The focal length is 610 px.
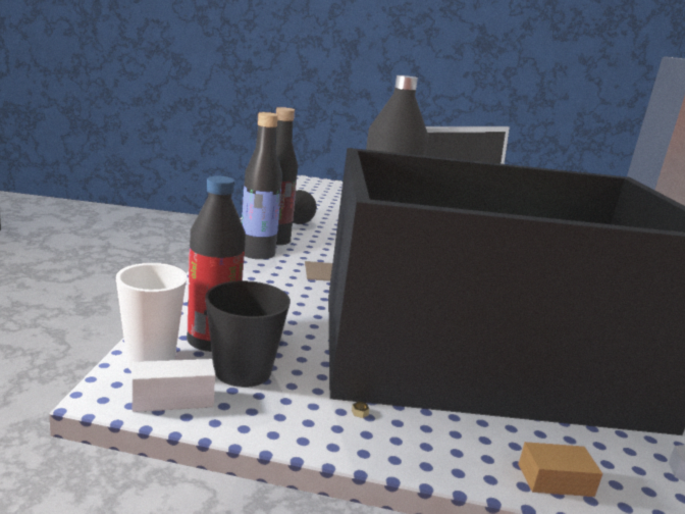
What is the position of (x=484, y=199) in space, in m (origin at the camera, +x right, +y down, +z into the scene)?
(0.190, -0.077, 0.838)

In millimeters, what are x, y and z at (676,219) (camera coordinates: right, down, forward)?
(372, -42, 712)

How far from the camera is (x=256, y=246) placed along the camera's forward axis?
3.246 feet

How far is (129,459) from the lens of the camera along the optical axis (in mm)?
1645

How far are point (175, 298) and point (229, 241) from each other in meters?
0.089

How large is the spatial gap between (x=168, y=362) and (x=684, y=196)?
5.648 ft

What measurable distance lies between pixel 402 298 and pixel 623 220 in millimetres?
381

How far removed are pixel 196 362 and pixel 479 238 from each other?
12.09 inches

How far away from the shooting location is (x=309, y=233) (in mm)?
1152

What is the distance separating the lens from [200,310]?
696 millimetres

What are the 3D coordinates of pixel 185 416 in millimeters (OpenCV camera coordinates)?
(-155, 157, 595)

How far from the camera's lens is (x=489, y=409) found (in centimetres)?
66.6

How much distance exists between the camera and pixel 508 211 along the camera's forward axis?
846 mm

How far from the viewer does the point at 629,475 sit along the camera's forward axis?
0.607 metres

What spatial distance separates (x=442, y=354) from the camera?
640 mm

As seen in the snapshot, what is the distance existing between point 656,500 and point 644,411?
113mm

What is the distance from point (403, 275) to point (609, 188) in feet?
1.274

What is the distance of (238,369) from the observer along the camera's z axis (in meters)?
0.643
